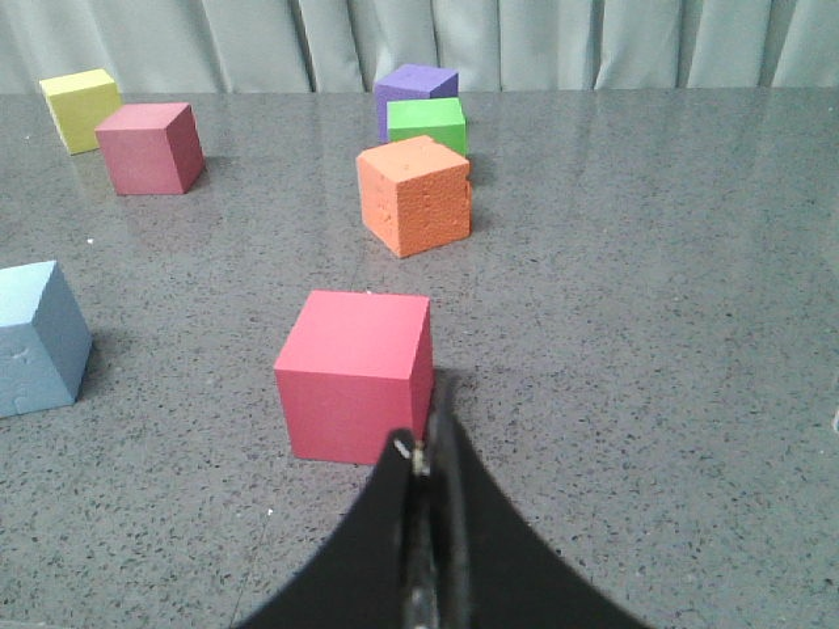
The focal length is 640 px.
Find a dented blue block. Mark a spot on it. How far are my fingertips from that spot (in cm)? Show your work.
Where the fingertips would meet: at (431, 476), depth ≈ 11.7 cm
Dented blue block: at (41, 334), depth ≈ 33.3 cm
Ahead = object depth − fingertip depth = 33.3 − 11.7 = 21.6 cm
Right of the fingertips ≈ -19.4 cm
Down from the fingertips ≈ -1.4 cm
Total distance = √(ahead² + right² + down²) = √(21.6² + (-19.4)² + (-1.4)²) = 29.1 cm
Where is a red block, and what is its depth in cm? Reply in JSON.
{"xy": [355, 374], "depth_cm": 27.9}
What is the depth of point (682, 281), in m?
0.425
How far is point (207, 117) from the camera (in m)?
0.711
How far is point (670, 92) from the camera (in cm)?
70.9
